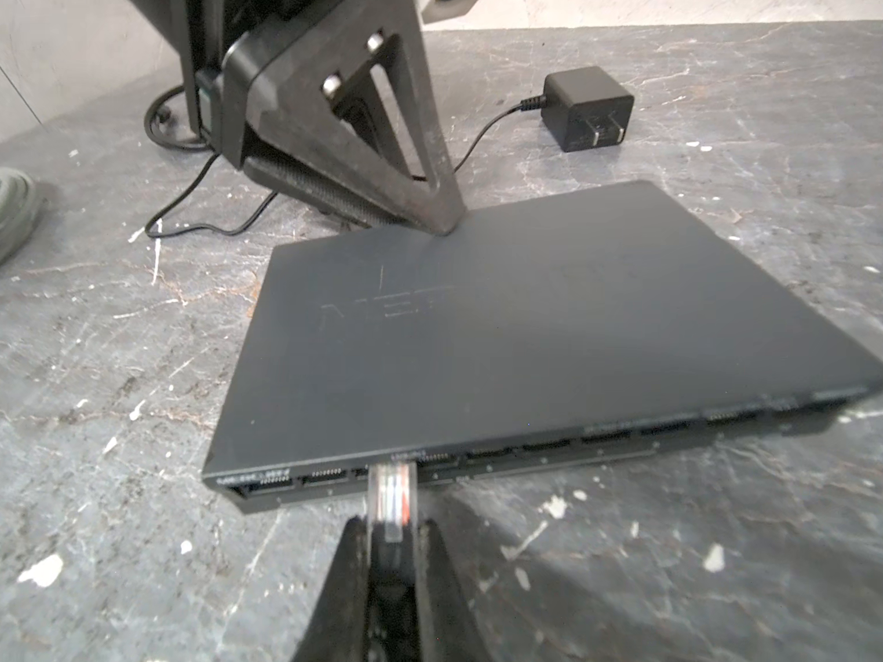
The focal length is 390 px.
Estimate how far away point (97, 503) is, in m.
0.13
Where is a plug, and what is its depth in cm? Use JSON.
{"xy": [587, 110], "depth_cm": 21.5}
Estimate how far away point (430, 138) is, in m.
0.15
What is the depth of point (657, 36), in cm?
33.4
